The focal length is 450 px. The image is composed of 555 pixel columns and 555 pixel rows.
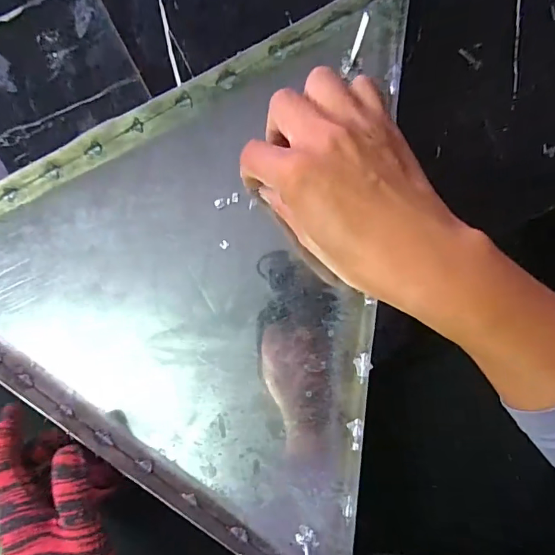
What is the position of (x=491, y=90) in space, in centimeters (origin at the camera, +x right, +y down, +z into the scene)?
(14.8, -12.9, 34.2)

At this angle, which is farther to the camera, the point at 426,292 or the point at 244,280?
the point at 244,280

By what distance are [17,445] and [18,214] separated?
18.0cm

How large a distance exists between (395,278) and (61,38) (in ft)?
1.007

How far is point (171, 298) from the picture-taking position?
0.342 meters

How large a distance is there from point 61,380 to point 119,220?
138 millimetres

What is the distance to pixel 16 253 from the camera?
0.342m

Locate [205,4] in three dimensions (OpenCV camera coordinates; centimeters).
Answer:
(-5.5, -19.9, 34.5)

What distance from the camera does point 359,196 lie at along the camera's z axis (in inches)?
9.64

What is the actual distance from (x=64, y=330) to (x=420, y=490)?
34.6cm

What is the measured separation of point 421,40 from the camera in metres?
0.344

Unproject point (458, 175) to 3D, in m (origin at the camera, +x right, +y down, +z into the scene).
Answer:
(0.129, -0.071, 0.344)

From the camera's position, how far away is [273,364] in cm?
34.2

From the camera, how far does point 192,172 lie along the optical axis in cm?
34.1

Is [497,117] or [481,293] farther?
[497,117]

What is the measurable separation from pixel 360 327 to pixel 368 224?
0.113 metres

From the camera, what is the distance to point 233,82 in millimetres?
341

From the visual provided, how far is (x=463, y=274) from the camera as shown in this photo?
0.247 meters

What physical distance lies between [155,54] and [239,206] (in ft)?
0.424

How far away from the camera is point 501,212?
34.1 cm

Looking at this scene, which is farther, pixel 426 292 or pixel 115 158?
pixel 115 158
